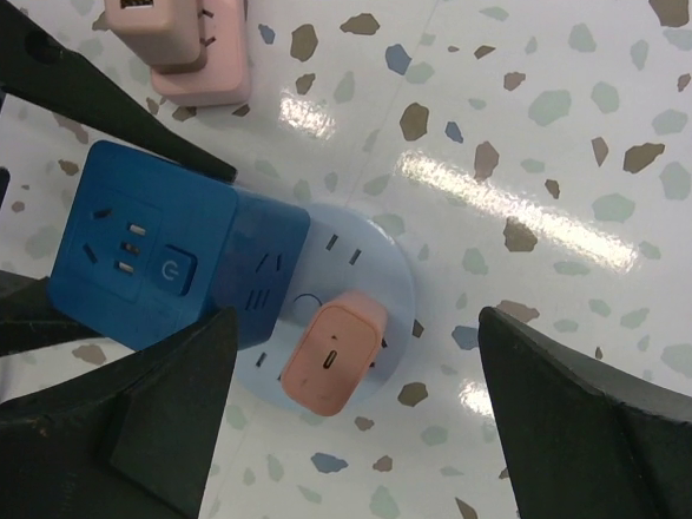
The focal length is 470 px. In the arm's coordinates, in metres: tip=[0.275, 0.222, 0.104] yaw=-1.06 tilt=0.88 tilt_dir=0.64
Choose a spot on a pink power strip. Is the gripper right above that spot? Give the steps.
Pink power strip: at (223, 81)
Going straight down, the gripper lands at: (365, 310)
Gap right in the image ≈ -0.072 m
Gap up in the image ≈ 0.102 m
Image right, in the arm's axes = (cos(yaw), sin(yaw)) = (cos(-1.06), sin(-1.06)) = (0.489, -0.872)
Image up, in the arm's axes = (-sin(yaw), cos(yaw)) = (0.872, 0.489)
Move = gap right · image right + gap up · image up = -0.072 · (0.489, -0.872) + 0.102 · (0.872, 0.489) = (0.054, 0.113) m
New position = tip + move = (0.275, 0.222) + (0.054, 0.113) = (0.329, 0.335) m
Length of the move = √(0.054² + 0.113²) = 0.125 m
Lined up (within 0.02 m)? 0.125 ≥ 0.02, so no
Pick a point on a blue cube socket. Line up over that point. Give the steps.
Blue cube socket: at (167, 244)
Going straight down, the gripper lands at: (365, 310)
Gap right in the image ≈ -0.054 m
Gap up in the image ≈ 0.024 m
Image right, in the arm's axes = (cos(yaw), sin(yaw)) = (cos(-1.06), sin(-1.06)) = (0.489, -0.872)
Image up, in the arm's axes = (-sin(yaw), cos(yaw)) = (0.872, 0.489)
Move = gap right · image right + gap up · image up = -0.054 · (0.489, -0.872) + 0.024 · (0.872, 0.489) = (-0.005, 0.059) m
New position = tip + move = (0.275, 0.222) + (-0.005, 0.059) = (0.270, 0.281) m
Length of the move = √((-0.005)² + 0.059²) = 0.059 m
Lined up already (within 0.02 m)? 0.059 ≥ 0.02, so no
